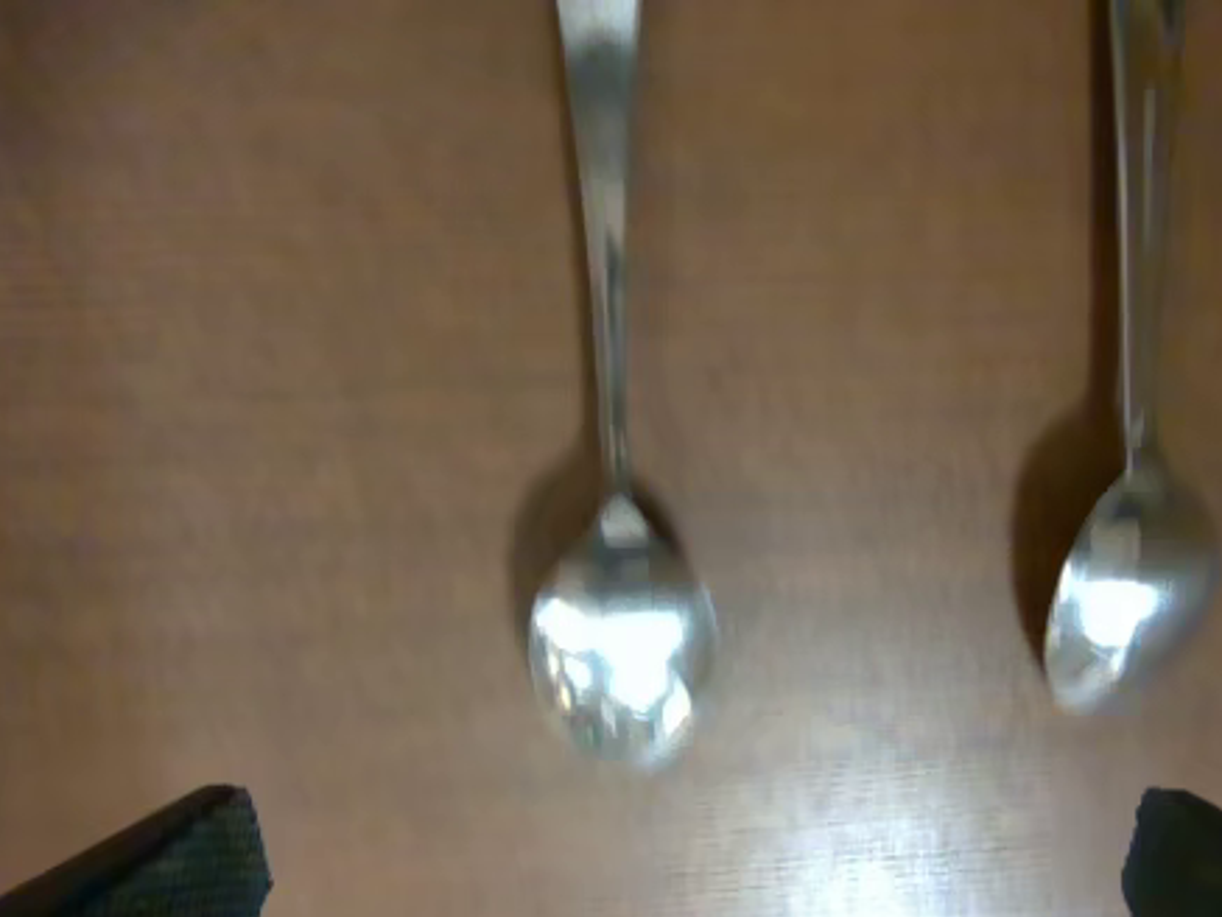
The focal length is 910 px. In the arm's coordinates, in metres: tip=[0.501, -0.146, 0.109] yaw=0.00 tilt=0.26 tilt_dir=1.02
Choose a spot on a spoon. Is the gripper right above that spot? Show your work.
Spoon: at (622, 627)
Going straight down, the gripper lands at: (619, 556)
Offset right in the picture ≈ 0.001 m
Offset up in the picture ≈ -0.017 m
Picture right, in the arm's axes = (cos(yaw), sin(yaw)) = (cos(0.00), sin(0.00)) = (1.000, 0.000)
Picture up, in the arm's axes = (-sin(yaw), cos(yaw)) = (0.000, 1.000)
Move = offset right × picture right + offset up × picture up = 0.001 × (1.000, 0.000) + (-0.017) × (0.000, 1.000) = (0.001, -0.017) m
New position = tip + move = (0.501, -0.146) + (0.001, -0.017) = (0.502, -0.163) m
Length of the move = √(0.001² + (-0.017)²) = 0.017 m
Lined up (within 0.02 m)? 0.017 < 0.02, so yes
